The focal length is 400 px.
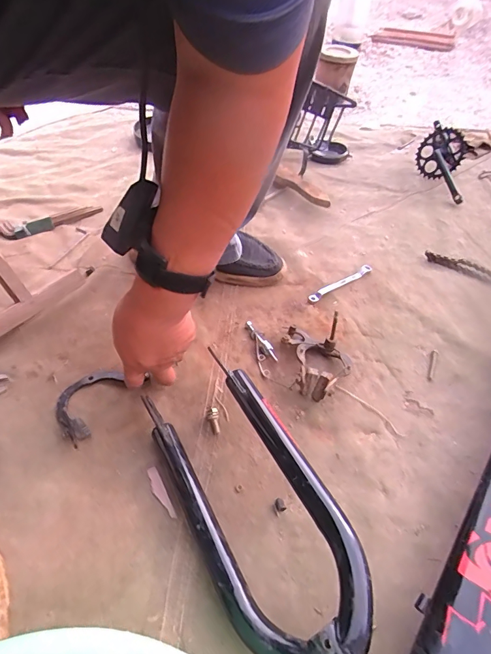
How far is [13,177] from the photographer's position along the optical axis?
85.4 cm

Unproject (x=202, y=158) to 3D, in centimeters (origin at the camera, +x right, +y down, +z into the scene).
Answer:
(-3.3, -13.0, 30.6)

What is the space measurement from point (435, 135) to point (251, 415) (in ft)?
2.877

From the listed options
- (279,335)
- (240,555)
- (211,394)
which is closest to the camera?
(240,555)

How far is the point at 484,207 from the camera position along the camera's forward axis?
80.6 centimetres

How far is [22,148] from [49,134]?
0.088m

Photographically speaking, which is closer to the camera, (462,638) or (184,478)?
(462,638)

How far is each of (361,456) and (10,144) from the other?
1.033 m

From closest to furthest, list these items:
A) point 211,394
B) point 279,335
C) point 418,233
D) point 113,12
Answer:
point 113,12, point 211,394, point 279,335, point 418,233

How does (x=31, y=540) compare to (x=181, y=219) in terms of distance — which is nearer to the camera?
(x=181, y=219)

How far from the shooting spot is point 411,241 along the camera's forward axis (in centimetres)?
73.8

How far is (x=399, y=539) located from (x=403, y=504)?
0.038 m

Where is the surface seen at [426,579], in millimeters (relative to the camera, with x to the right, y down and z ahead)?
(175, 245, 385)

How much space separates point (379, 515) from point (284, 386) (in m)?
0.185

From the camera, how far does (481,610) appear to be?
0.310 meters

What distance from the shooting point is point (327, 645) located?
0.306 metres

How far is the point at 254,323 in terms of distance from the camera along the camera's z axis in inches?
23.71

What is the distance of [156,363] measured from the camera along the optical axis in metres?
0.437

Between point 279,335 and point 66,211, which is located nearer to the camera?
point 279,335

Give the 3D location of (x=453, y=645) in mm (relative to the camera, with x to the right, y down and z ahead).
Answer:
(157, 240, 299)

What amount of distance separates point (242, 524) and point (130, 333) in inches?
9.13

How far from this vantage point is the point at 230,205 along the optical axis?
32.1 centimetres

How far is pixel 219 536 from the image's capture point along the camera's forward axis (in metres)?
0.384
